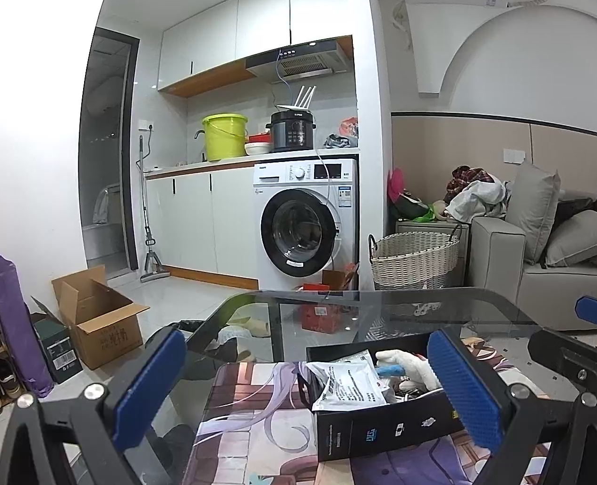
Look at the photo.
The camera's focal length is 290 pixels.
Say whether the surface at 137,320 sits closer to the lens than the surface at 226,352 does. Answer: Nope.
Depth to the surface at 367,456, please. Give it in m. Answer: ~0.23 meters.
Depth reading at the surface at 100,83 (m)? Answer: ~1.72 meters.
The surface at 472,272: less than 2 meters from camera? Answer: Yep.
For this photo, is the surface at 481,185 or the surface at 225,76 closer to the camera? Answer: The surface at 481,185.
